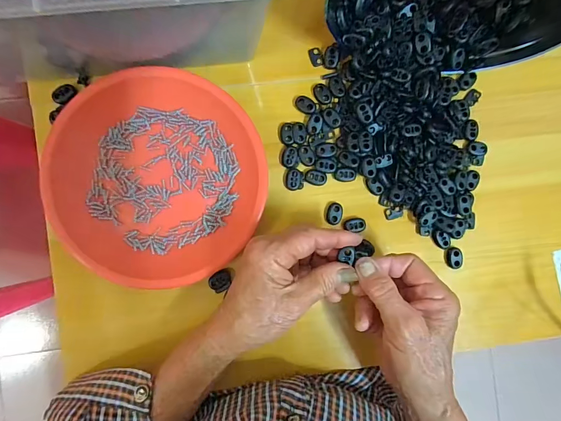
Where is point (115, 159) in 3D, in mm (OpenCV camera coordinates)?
(-158, -49, 323)

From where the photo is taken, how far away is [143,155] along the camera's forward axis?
12.80 inches

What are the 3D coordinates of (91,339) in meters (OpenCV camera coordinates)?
(-0.188, 0.129, 0.339)

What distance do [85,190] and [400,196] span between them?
0.990 feet

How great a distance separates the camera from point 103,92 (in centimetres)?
31.0

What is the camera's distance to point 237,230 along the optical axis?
31.8 cm

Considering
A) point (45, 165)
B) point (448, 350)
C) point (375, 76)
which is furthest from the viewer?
point (375, 76)

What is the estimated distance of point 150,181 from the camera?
32.4 centimetres

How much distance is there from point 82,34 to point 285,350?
0.342m

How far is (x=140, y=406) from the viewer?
271 mm

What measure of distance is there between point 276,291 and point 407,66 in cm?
25.0

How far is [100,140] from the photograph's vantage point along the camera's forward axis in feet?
1.044

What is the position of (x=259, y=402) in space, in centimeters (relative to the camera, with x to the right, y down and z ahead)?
(-1.7, 16.1, 28.2)

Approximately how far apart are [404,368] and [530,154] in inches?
12.12

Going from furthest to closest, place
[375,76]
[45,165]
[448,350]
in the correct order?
[375,76] > [45,165] > [448,350]

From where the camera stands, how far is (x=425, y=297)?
272 millimetres

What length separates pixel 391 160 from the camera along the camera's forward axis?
1.102 feet

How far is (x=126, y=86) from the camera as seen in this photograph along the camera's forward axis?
0.313 metres

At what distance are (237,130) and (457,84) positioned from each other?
230mm

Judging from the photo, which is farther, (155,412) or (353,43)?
(353,43)

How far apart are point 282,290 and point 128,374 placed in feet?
0.512

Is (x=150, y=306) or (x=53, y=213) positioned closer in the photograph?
(x=53, y=213)

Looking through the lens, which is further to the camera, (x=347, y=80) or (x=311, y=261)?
(x=347, y=80)
